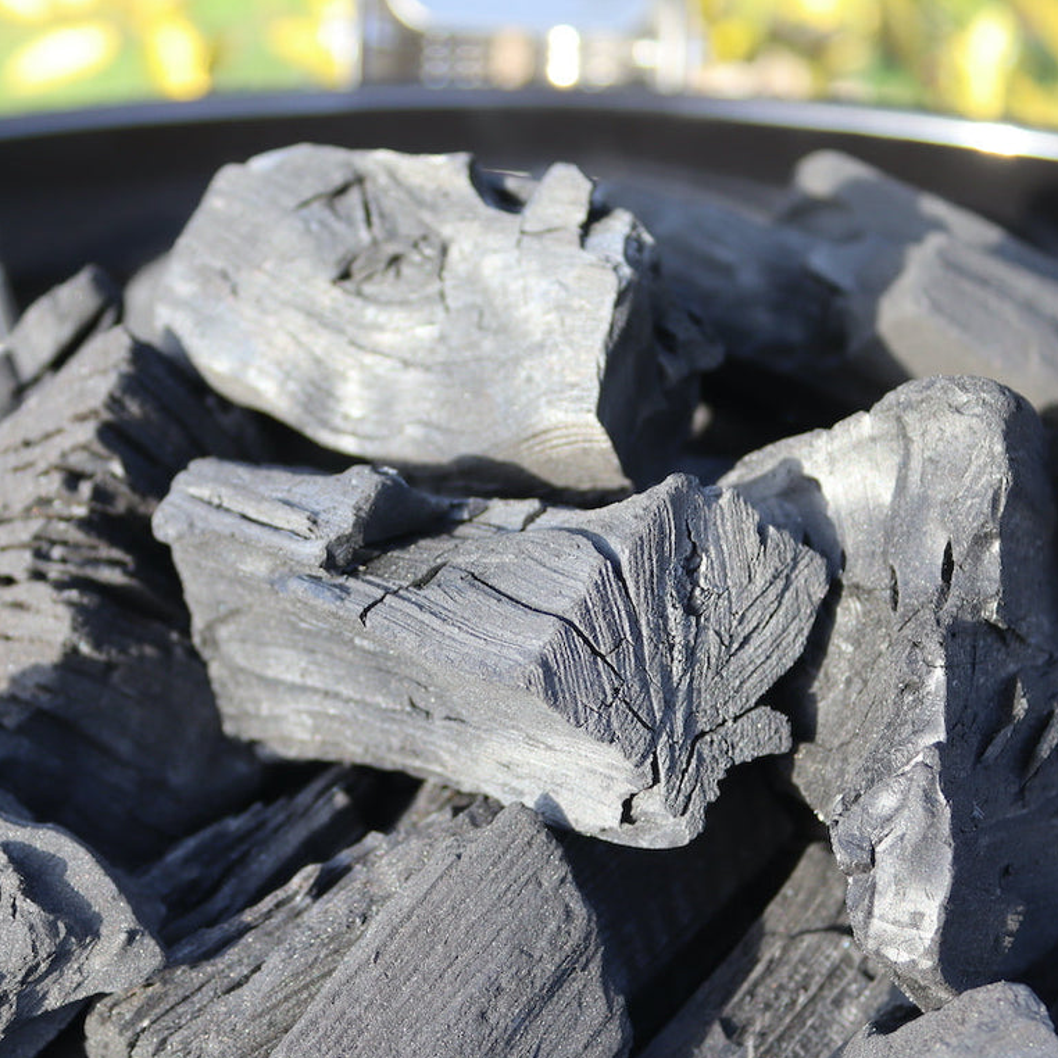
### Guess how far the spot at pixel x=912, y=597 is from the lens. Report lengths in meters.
The depth is 0.306 meters.

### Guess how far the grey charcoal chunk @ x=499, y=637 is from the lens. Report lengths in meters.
The depth is 0.295 meters.

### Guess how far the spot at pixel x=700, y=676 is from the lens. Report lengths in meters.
The depth is 0.304 meters.

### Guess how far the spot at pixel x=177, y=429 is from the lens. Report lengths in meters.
The depth is 0.355 meters.

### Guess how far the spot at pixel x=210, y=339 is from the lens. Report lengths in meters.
The depth is 0.357 meters.

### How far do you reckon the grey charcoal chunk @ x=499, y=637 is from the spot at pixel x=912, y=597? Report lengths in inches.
It's about 2.3 inches.

